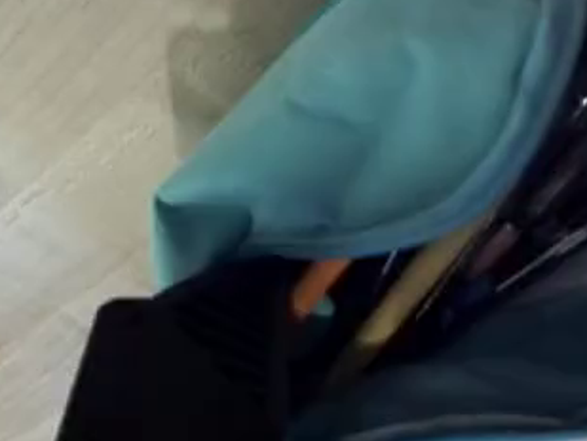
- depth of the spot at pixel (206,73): 21.7 cm
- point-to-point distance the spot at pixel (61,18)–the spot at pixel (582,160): 15.5 cm
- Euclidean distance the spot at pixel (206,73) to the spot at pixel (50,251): 10.3 cm
